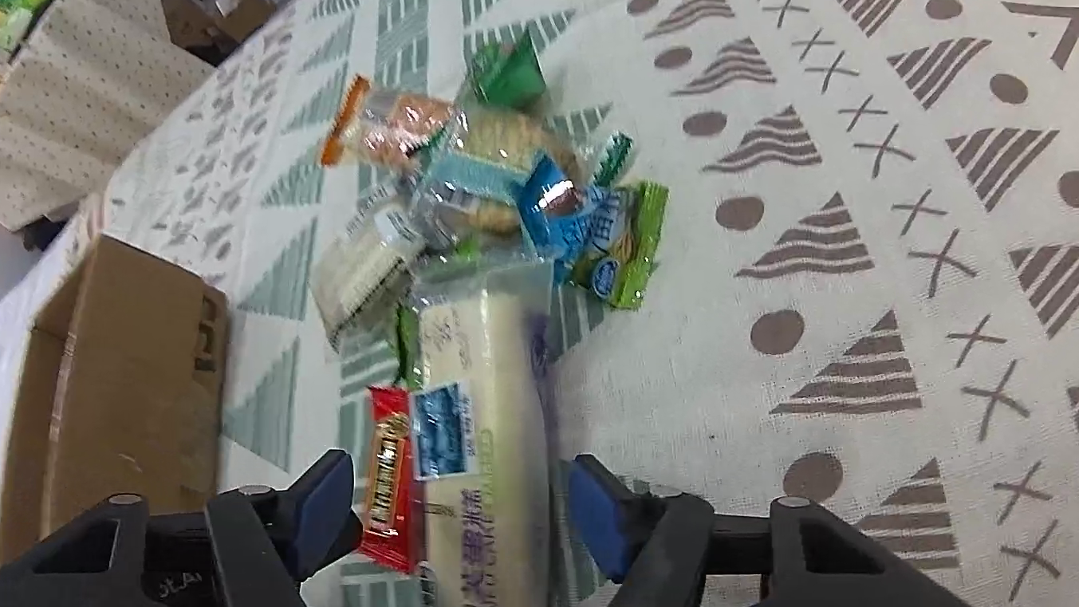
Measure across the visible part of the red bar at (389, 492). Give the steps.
Real size: about 6.7 cm
Edges: (389, 387), (389, 567)
Size in pixels = 567 - 387 = 180 px
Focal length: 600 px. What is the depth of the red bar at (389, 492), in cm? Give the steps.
Depth = focal length * real size / size in pixels = 600 * 6.7 / 180 = 22.3 cm
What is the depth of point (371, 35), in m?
0.413
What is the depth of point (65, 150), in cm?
80.0
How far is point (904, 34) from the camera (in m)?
0.156
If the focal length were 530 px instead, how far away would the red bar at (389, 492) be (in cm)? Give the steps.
Depth = focal length * real size / size in pixels = 530 * 6.7 / 180 = 19.7 cm
